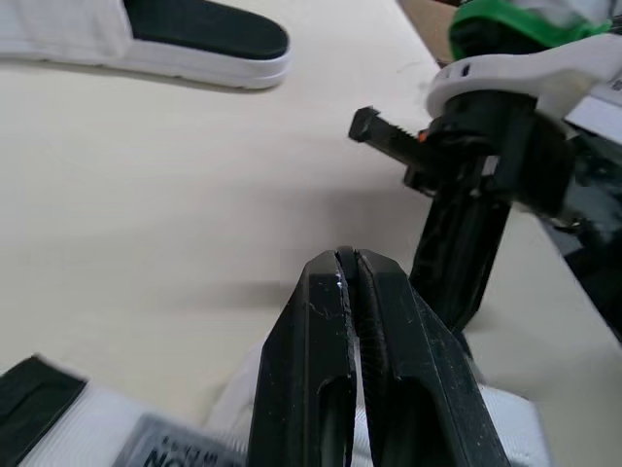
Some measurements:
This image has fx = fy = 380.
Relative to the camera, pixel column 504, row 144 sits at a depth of 15cm.
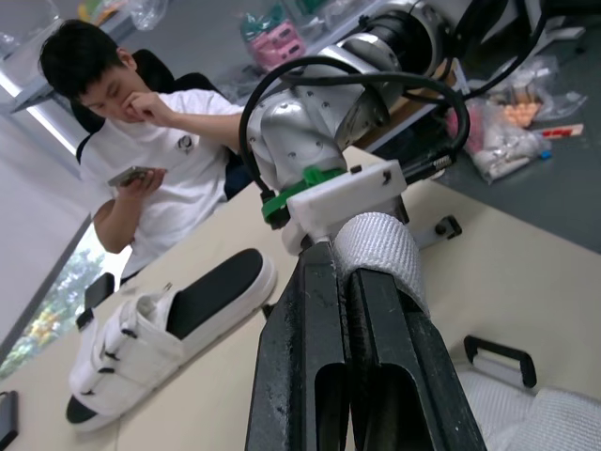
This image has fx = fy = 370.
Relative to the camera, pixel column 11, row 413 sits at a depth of 50cm.
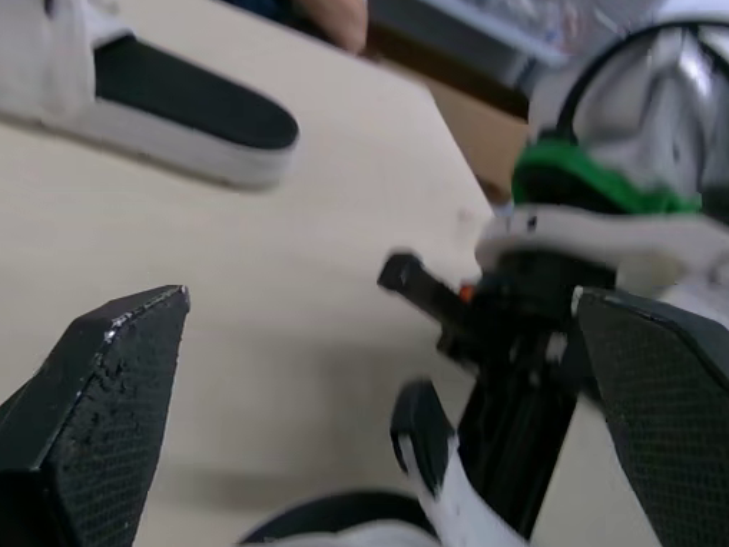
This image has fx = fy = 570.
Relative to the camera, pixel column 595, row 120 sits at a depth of 19cm.
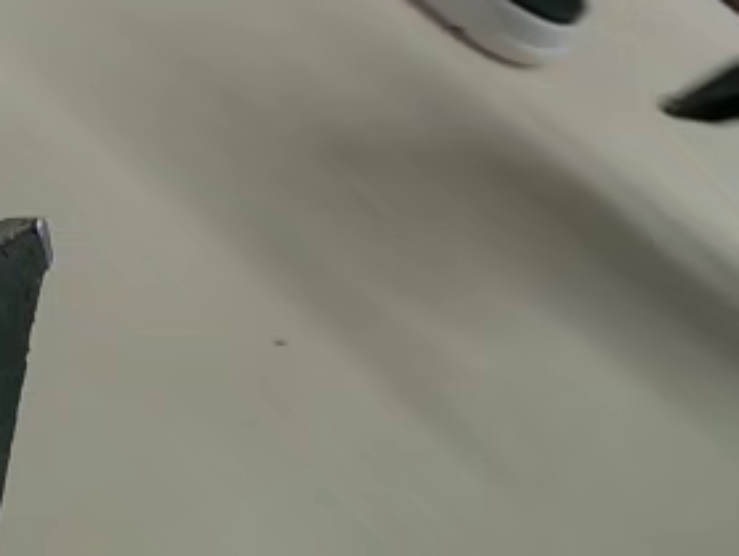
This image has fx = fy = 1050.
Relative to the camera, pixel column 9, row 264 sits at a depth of 9cm.
